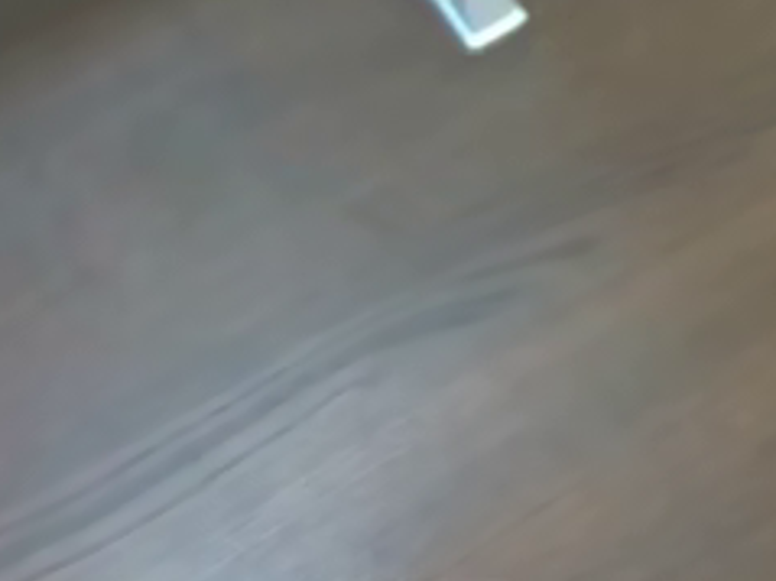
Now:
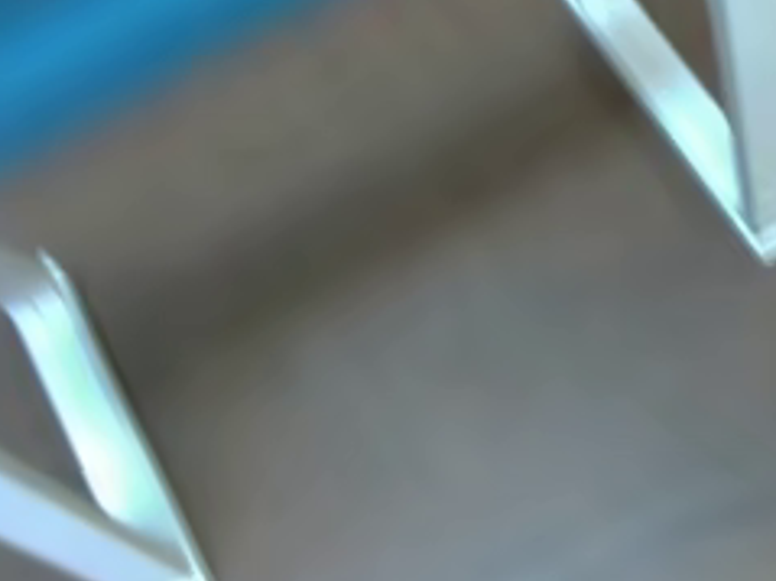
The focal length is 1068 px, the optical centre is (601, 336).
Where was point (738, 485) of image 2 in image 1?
[442, 290]
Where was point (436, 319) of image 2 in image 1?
[103, 108]
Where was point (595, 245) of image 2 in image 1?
[289, 29]
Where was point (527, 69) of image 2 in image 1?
out of view
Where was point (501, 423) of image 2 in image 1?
[181, 225]
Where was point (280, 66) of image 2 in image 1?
out of view
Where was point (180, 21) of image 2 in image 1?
out of view
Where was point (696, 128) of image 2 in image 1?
out of view
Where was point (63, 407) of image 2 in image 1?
out of view
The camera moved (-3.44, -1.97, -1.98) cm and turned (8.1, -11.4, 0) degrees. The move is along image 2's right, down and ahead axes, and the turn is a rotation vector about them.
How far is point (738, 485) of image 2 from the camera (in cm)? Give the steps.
In image 1: (442, 290)
Lens distortion: small
Corrected for the turn = (442, 290) rotated by (-8.1, 11.4, 0) degrees = (656, 442)
Parallax in x = 656 - 738 = -82 px
Pixels from centre = 656 - 601 = 55 px
Depth = (focal length · move right - pixels from centre · move ahead) / parallax = (1068 · (-3.44) - 55 · (-1.98)) / (-82) = (-3673.92 - (-108.9)) / (-82) = -3565.02 / (-82) = 43.5 cm
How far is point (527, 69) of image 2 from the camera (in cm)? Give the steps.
In image 1: out of view, so can't triangulate
Depth by eye ≈ 50.0 cm
